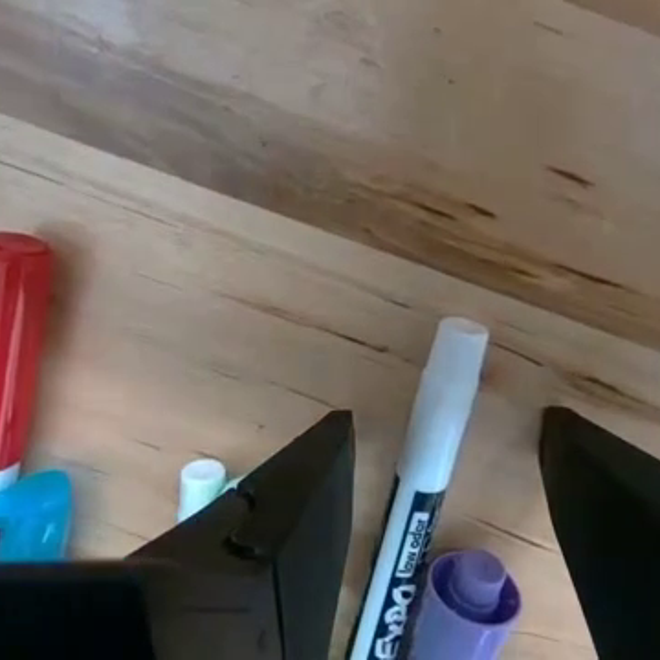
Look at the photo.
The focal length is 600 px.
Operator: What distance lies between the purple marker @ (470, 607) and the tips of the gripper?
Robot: around 31 mm
